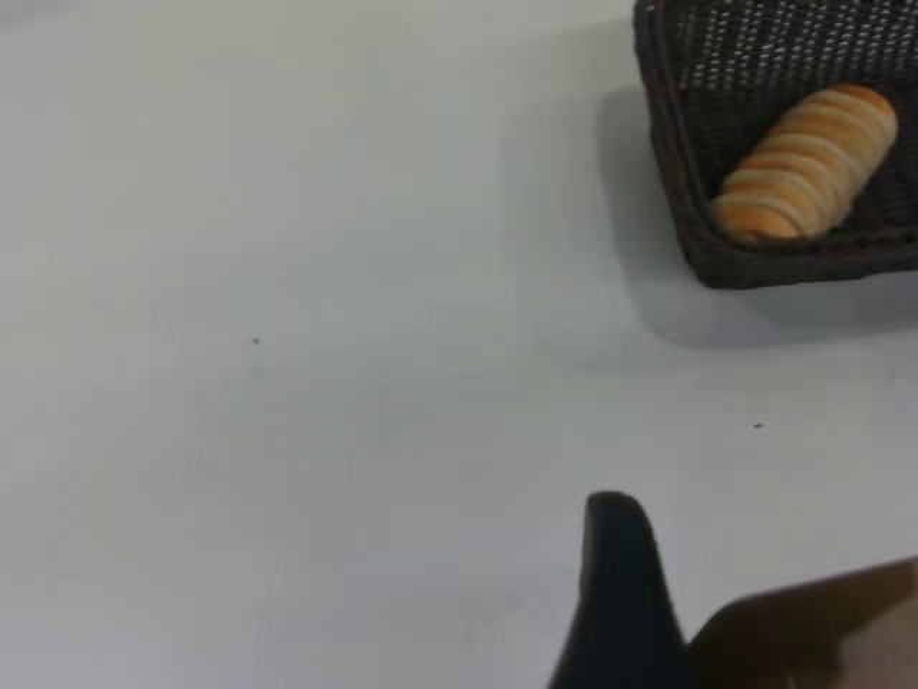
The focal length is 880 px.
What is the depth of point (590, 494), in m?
0.49
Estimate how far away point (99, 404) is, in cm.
51.6
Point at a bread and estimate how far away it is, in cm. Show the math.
Pixel: (805, 160)
Edges: (769, 133), (851, 207)
Span in the image = sqrt((851 - 769)^2 + (207 - 133)^2) = 110 px
True span ≈ 6.4 cm
Distance = focal length * true span / span in the image = 880 * 6.4 / 110 = 51.2 cm
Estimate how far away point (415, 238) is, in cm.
55.8
